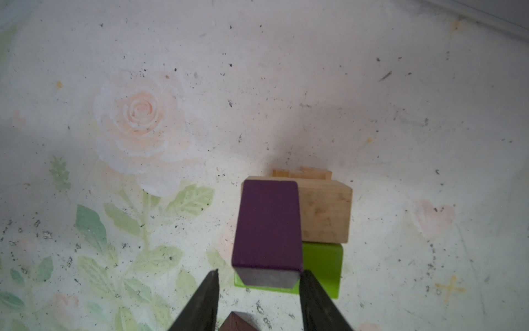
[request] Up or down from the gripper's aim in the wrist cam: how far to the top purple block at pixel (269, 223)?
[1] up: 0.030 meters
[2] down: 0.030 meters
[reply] 1
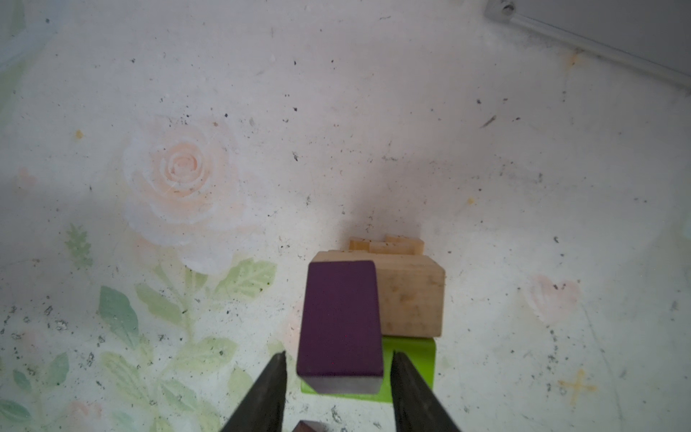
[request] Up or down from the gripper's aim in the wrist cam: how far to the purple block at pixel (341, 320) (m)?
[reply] up: 0.018 meters
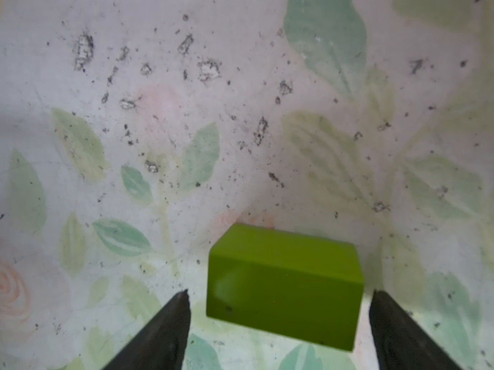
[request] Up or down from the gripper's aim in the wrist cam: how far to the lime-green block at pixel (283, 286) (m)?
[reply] up: 0.006 meters
